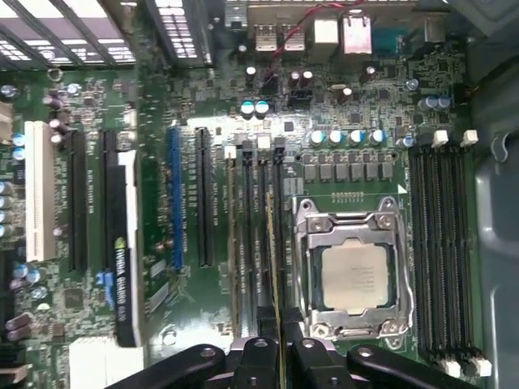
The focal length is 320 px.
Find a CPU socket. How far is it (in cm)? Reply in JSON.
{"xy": [350, 275], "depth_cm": 20.8}
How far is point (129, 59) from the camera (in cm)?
20.3
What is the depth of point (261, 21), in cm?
19.4
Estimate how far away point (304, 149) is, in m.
0.216
